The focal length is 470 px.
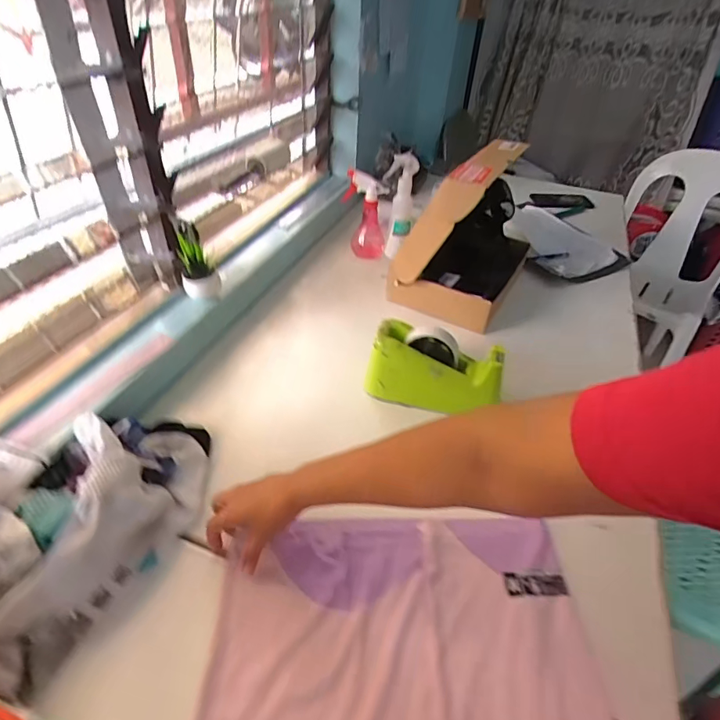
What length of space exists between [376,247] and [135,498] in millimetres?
782

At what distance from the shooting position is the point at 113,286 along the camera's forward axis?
2.452ft

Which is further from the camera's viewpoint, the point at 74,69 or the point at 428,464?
the point at 74,69

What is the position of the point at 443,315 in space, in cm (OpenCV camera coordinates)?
(16.0, -8.7, 89.4)

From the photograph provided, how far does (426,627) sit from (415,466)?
0.716 feet

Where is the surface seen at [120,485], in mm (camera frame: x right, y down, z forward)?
(-253, 133, 493)

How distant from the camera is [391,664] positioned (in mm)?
445

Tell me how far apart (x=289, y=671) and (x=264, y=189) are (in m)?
1.06

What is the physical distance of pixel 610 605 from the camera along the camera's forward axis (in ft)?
1.61

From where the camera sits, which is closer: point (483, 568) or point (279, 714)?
point (279, 714)

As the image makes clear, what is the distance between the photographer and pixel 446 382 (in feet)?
2.13

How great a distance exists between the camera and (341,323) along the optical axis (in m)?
1.08

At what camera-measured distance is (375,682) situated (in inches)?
17.08

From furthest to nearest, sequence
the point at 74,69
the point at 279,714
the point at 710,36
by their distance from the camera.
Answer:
1. the point at 710,36
2. the point at 74,69
3. the point at 279,714

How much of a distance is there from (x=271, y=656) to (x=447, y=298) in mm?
621

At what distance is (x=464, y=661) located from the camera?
452 millimetres

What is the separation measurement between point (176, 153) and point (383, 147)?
0.57m

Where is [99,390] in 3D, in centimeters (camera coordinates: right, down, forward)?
(-36.1, 4.2, 64.3)

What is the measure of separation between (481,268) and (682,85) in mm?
1382

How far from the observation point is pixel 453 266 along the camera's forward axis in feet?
2.89

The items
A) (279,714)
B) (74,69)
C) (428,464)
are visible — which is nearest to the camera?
(428,464)

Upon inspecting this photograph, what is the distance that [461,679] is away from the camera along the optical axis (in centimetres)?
44.1
